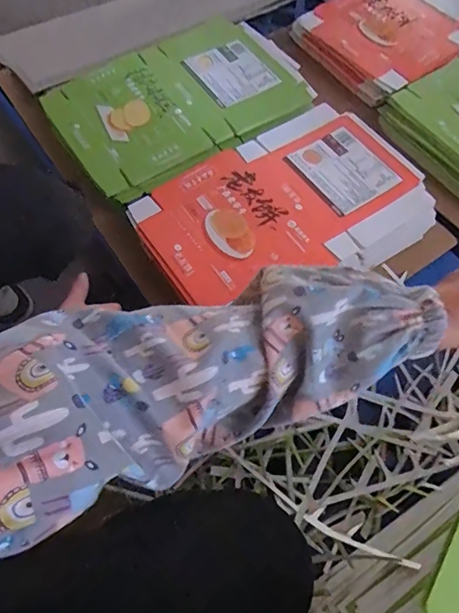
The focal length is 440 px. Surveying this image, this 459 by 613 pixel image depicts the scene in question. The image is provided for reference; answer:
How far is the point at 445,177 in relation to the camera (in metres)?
0.851

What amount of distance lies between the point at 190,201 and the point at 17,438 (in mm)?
594

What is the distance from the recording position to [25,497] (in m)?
0.201

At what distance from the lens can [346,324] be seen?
0.979 ft

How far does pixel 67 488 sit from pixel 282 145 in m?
0.732

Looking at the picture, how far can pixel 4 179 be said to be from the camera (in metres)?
0.619

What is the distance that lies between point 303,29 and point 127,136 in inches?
20.73

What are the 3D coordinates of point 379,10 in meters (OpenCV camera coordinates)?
(0.339, -0.667, 1.003)

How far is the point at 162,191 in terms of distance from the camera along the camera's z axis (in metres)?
0.770

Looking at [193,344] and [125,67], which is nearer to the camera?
[193,344]

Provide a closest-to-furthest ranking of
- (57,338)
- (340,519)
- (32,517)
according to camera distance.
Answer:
(32,517) < (57,338) < (340,519)

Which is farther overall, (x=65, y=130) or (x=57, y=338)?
(x=65, y=130)

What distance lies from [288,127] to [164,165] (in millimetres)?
248

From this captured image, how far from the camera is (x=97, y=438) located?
221 mm

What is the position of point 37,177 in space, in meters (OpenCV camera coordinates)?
(-0.262, -0.176, 0.608)

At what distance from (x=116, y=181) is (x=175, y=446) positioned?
611mm

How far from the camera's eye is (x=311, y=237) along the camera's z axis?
720 millimetres

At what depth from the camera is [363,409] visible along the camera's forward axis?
2.273ft

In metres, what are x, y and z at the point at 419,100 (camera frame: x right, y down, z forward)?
(0.388, -0.420, 0.905)

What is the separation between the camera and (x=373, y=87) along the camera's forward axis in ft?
3.068

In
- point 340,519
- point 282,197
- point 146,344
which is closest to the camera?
point 146,344

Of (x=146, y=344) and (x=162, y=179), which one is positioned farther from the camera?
(x=162, y=179)

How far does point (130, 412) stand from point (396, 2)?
1.170 metres
